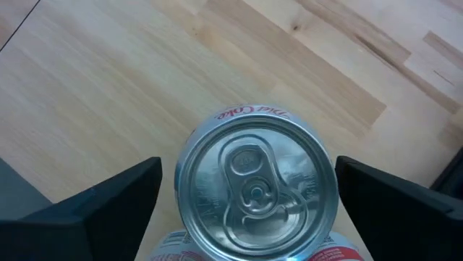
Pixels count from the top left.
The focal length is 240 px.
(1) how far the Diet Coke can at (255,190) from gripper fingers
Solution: 17 mm
